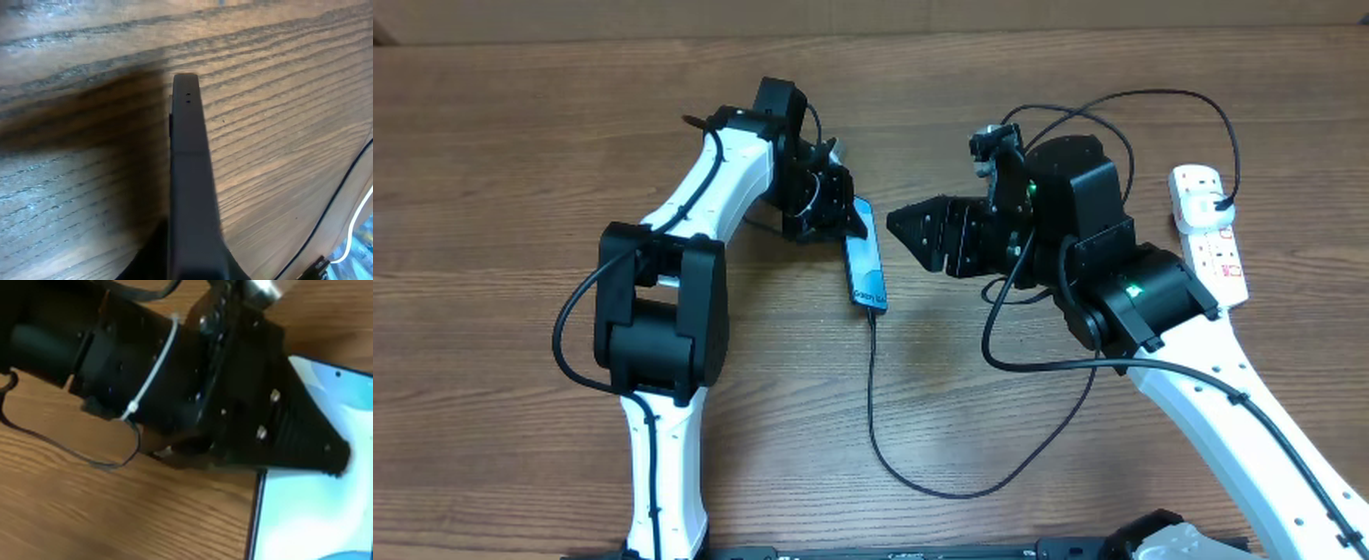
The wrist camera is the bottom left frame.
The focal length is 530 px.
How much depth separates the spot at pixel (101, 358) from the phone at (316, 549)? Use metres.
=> 0.068
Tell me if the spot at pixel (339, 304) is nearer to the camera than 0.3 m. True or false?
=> False
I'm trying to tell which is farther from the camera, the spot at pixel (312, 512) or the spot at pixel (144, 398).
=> spot at pixel (312, 512)
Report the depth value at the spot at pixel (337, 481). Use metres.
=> 0.322
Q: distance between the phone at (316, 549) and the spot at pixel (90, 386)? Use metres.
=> 0.163
